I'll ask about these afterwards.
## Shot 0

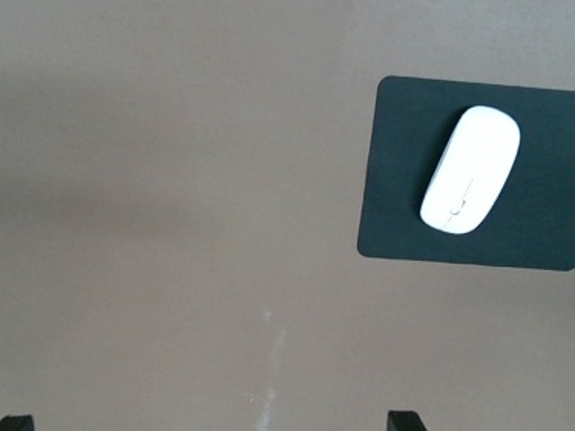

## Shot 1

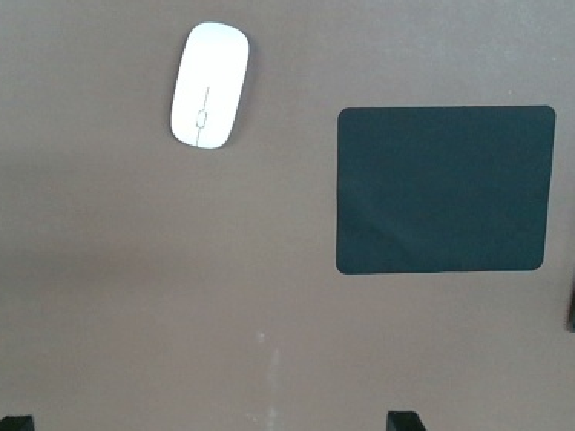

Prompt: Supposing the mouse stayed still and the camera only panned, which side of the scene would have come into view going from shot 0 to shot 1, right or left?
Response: Right

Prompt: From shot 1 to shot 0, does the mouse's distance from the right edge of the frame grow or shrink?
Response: Shrink

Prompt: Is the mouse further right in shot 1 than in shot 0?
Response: No

